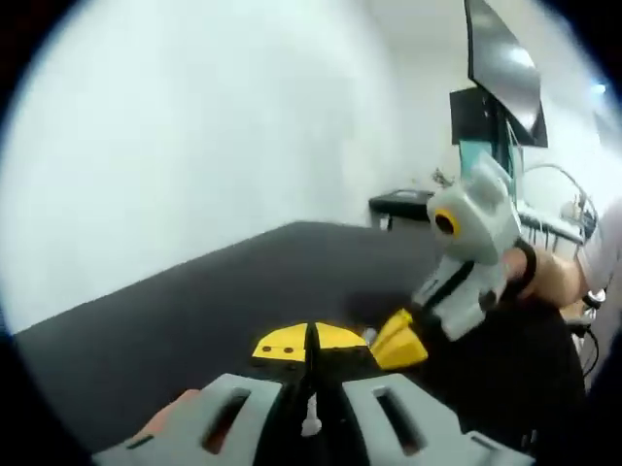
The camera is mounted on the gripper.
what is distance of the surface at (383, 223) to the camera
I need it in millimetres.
It's roughly 1370mm from the lens.

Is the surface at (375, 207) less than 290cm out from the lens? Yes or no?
Yes

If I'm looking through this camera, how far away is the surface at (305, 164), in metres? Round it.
The surface at (305, 164) sits about 0.68m away.

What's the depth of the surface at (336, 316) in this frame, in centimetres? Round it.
Approximately 23cm.

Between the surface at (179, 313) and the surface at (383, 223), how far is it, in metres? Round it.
Around 1.34m, point to point.

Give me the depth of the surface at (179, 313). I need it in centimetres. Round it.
Around 22cm.

